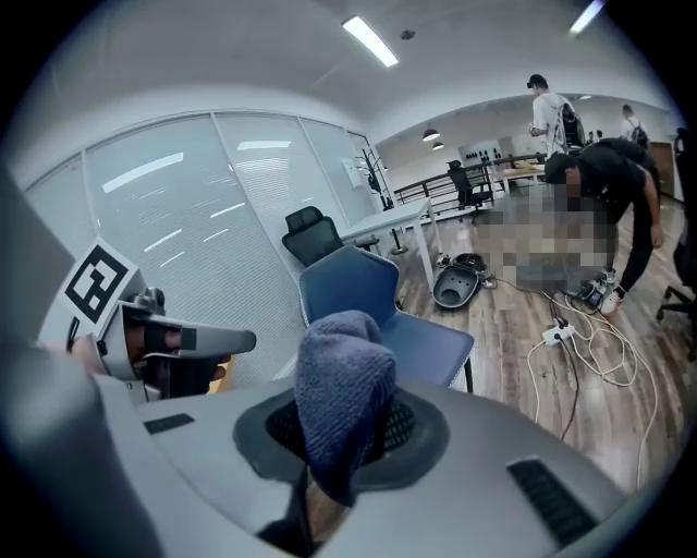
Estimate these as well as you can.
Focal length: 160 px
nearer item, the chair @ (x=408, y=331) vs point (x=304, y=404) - Point (x=304, y=404)
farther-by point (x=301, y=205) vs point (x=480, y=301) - 42.7 centimetres
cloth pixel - (x=342, y=398)
